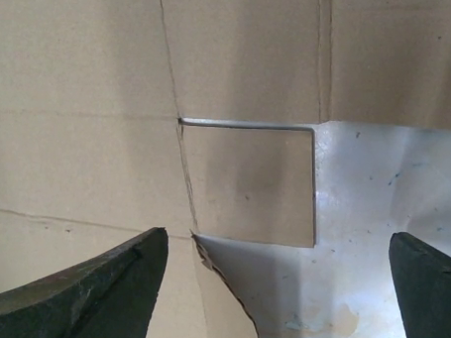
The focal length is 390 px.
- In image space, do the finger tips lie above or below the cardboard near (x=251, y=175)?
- below
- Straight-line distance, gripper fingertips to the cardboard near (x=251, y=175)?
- 1.3 inches
